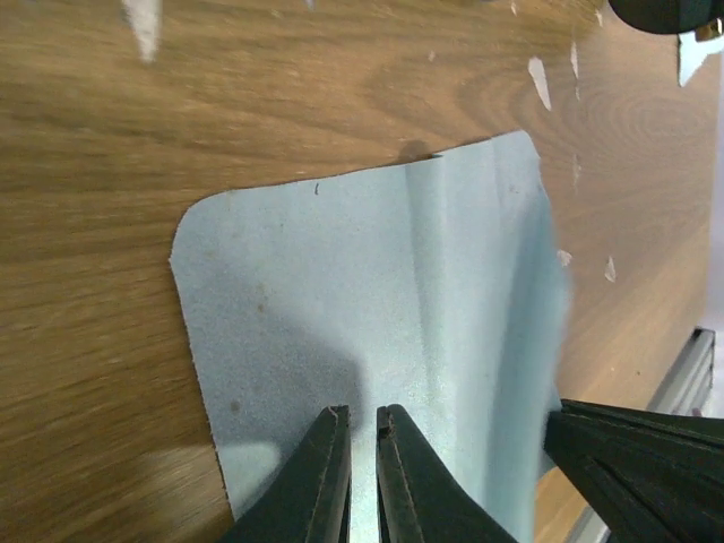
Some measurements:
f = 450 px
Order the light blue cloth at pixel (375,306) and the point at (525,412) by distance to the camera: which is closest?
the light blue cloth at pixel (375,306)
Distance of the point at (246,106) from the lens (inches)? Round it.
3 inches
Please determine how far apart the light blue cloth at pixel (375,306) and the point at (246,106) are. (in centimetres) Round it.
5 centimetres
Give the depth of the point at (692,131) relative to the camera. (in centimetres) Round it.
36 centimetres
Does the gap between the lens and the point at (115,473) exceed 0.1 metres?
no
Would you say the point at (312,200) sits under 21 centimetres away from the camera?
yes
